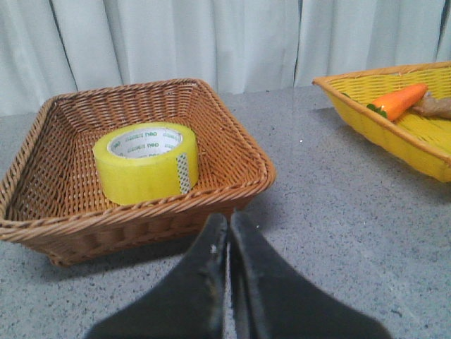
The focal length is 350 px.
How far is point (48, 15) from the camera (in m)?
0.575
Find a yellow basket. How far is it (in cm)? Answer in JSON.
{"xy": [399, 135], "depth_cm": 37.9}
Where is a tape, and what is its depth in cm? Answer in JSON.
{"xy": [146, 162], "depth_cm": 33.8}
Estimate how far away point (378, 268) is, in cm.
30.0
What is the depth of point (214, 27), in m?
0.656
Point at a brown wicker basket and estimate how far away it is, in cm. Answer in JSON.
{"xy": [57, 212], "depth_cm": 36.1}
